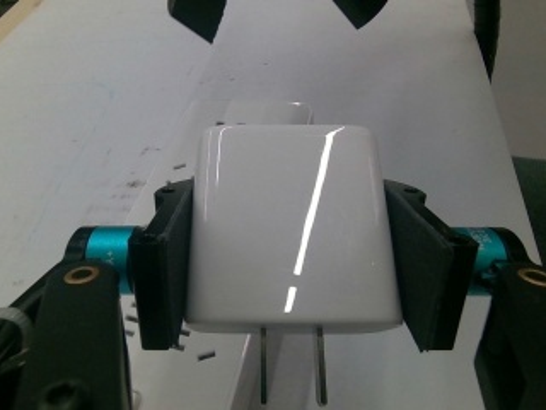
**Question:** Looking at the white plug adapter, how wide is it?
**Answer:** 4.2 cm.

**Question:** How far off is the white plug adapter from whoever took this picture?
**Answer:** 7.7 cm.

